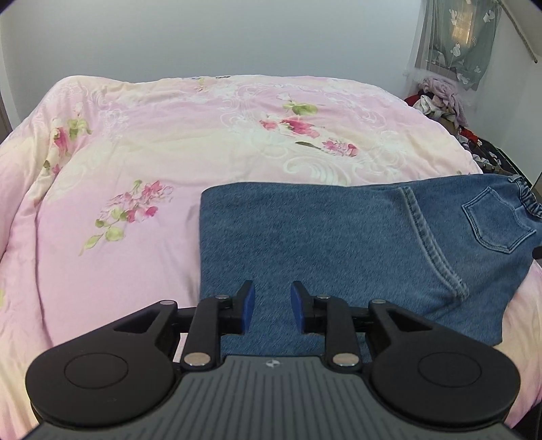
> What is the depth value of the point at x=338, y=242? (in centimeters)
Roughly 27.4 centimeters from the viewpoint.
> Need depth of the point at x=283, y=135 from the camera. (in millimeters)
Maybe 446 millimeters.
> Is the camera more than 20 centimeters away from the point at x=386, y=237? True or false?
True.
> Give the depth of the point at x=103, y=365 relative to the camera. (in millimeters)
Approximately 49 millimeters.
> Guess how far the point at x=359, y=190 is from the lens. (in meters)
I'd say 0.321 meters.
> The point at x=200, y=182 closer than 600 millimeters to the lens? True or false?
True.
